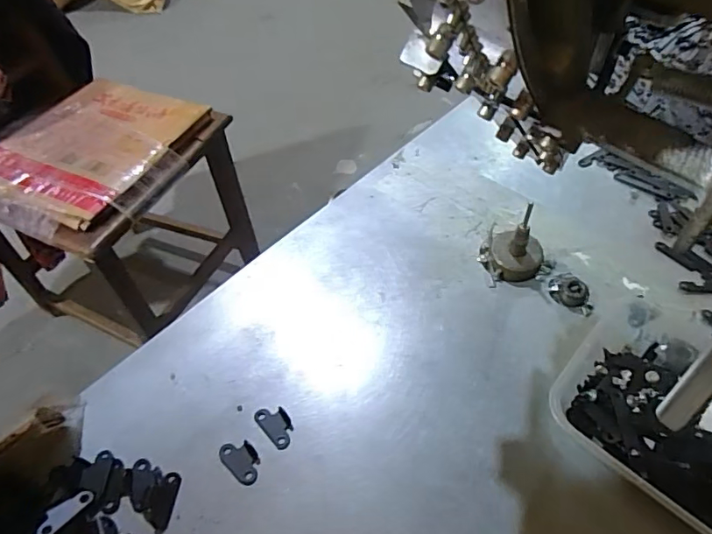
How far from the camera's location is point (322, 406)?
0.326 metres

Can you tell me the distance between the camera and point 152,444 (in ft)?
1.048

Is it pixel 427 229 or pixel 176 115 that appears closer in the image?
pixel 427 229

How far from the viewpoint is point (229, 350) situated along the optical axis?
0.355 m

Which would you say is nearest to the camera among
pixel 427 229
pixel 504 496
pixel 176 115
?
pixel 504 496

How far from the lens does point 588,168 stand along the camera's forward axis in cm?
45.0

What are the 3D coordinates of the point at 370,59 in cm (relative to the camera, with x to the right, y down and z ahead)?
(6.5, -90.6, 222.8)

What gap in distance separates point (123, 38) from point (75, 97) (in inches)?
52.61

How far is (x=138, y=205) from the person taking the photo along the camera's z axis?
0.926 metres

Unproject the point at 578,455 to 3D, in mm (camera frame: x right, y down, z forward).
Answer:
(134, 113, 296)

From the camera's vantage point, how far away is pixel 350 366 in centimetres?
34.3

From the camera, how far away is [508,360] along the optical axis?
338 mm

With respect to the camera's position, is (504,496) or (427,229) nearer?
(504,496)

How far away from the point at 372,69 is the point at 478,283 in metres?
1.983

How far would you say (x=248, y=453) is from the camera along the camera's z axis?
12.28 inches

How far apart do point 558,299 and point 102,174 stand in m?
0.841

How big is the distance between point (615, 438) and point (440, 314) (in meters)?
0.136

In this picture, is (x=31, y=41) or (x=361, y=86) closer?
(x=31, y=41)

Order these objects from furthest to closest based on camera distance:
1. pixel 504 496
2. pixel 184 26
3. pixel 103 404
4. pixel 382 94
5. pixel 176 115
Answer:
1. pixel 184 26
2. pixel 382 94
3. pixel 176 115
4. pixel 103 404
5. pixel 504 496

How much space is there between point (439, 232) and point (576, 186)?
137 millimetres

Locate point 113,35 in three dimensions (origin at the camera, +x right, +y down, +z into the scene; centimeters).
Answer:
(-98.4, -94.6, 216.2)

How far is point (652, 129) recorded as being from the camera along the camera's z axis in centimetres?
17.9

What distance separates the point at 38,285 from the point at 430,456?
1.267m
